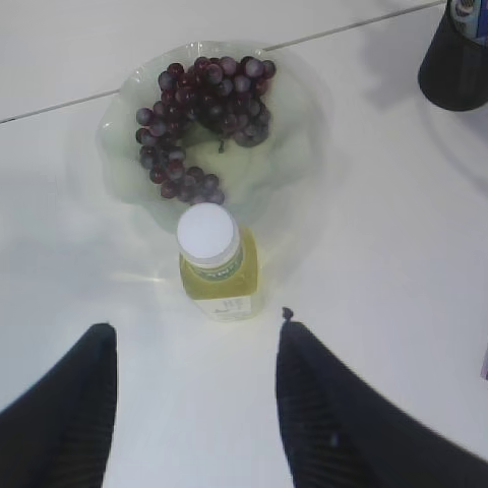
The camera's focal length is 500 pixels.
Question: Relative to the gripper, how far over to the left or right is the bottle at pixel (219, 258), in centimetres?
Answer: 1.7 centimetres right

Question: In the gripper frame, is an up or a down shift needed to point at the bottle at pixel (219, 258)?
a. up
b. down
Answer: b

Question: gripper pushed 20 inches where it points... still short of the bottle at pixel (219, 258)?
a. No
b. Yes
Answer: a

